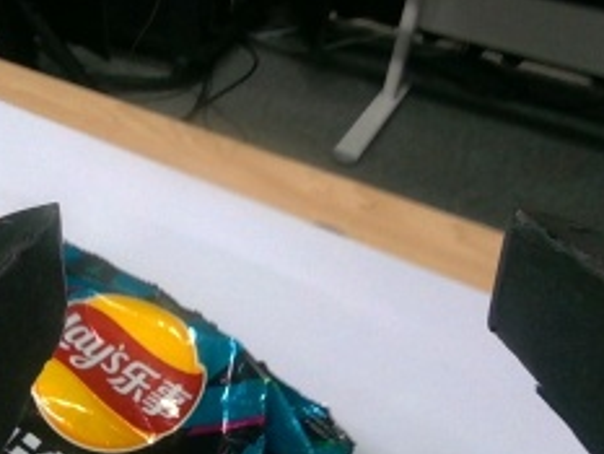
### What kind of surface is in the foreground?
A white tabletop with a wooden edge

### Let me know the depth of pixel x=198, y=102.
5.4 ft.

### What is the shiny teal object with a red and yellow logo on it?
It is a bag of Lay's potato chips.

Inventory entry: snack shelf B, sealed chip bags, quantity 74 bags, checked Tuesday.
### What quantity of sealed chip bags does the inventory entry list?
74 bags

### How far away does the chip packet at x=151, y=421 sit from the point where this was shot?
0.6 ft.

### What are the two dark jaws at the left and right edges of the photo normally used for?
Gripping and picking up objects

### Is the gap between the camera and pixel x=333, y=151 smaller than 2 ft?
No.

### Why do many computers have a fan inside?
A fan moves air through the computer to keep its parts from overheating.

